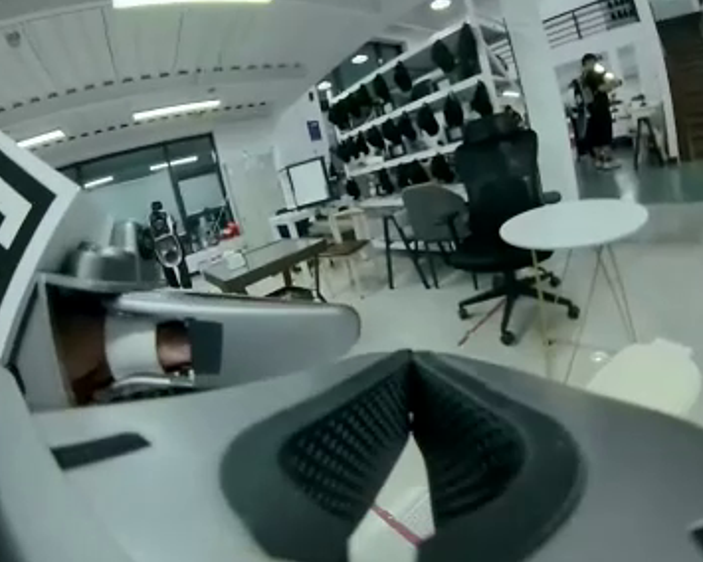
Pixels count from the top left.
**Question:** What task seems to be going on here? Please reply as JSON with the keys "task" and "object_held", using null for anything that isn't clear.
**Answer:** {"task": null, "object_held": null}

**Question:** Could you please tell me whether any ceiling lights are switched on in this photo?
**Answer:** Yes, several ceiling lights are switched on.

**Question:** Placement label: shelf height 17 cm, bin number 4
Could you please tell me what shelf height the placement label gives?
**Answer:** 17 cm

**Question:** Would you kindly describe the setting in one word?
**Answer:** Indoors

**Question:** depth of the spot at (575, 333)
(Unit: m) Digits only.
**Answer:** 1.21

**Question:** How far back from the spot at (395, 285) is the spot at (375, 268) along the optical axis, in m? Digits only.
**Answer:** 0.53

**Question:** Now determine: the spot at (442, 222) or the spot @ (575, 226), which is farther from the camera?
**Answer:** spot at (442, 222)

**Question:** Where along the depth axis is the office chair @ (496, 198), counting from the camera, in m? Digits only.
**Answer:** 1.54

